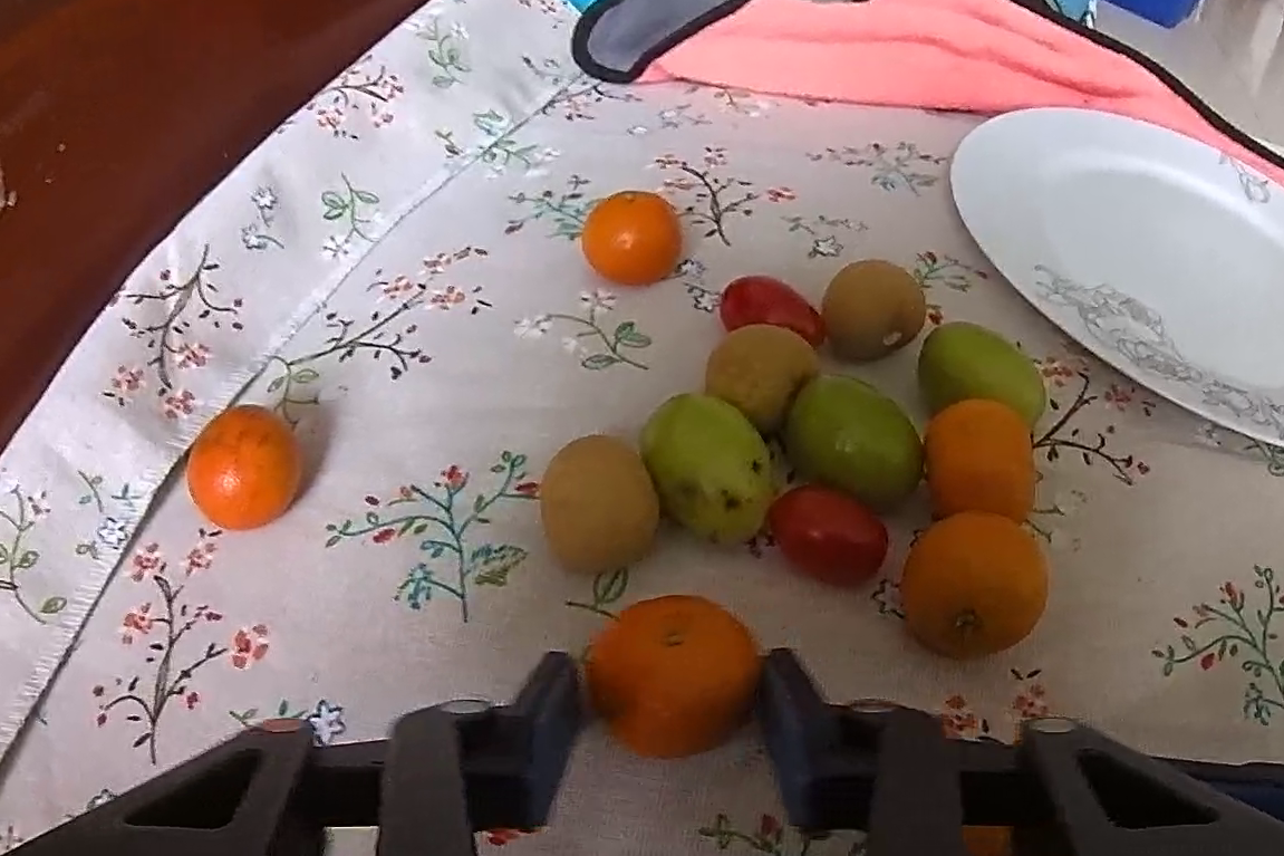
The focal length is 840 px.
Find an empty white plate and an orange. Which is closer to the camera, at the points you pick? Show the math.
Empty white plate: at (1177, 259), depth: about 26.5 cm
Orange: at (672, 674), depth: about 14.1 cm
Compare the depths: 14.1 < 26.5
Closer to the camera: orange
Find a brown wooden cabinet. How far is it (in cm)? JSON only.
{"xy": [61, 69], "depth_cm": 16.8}
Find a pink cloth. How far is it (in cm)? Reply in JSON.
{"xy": [909, 47], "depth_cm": 32.7}
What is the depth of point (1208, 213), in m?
0.29
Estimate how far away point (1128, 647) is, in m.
0.17
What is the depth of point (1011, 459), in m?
0.18
